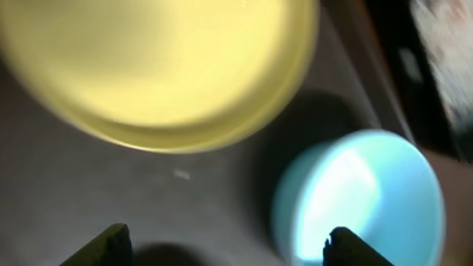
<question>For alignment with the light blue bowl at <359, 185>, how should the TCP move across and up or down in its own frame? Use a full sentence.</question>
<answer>Shift 9.6cm right and 10.6cm down.</answer>
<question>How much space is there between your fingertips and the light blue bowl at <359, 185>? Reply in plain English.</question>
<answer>Distance from the fingertips to the light blue bowl at <359, 185>: 21.6cm.</answer>
